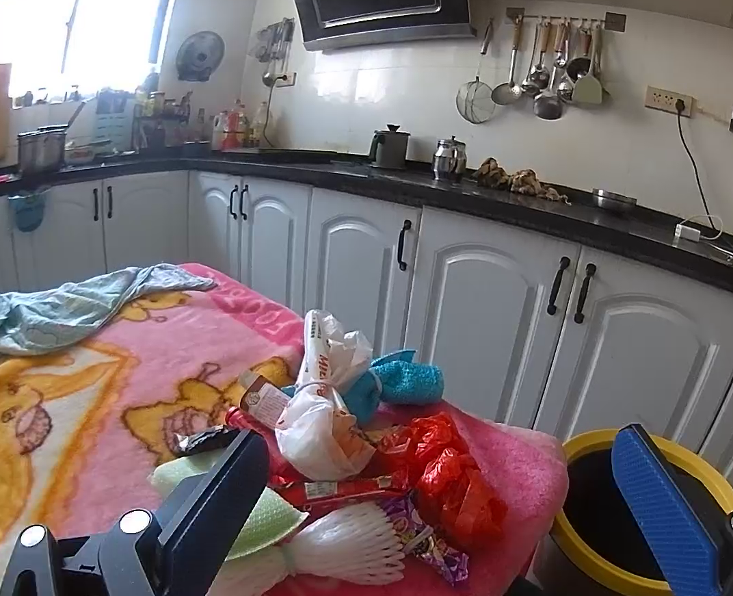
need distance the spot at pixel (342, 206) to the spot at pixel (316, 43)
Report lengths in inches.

Approximately 45.1in.

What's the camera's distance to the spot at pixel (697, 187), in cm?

Approximately 95.4cm.

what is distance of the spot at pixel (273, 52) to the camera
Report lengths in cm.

Looks like 204.7cm.

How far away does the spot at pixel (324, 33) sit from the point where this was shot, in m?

Roughly 1.675m.

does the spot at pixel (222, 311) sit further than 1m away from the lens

No.

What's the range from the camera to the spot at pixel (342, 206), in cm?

Somewhere near 116.2cm.

